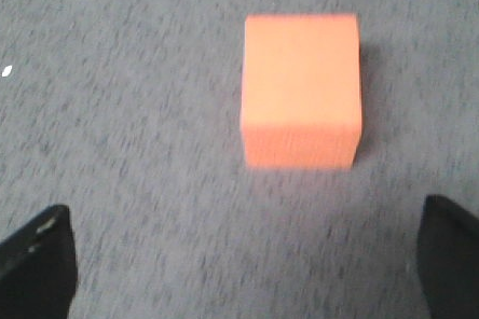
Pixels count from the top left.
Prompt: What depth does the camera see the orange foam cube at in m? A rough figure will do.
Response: 0.26 m

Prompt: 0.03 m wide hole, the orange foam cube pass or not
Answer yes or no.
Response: no

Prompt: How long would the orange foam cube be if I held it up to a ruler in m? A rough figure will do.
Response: 0.09 m

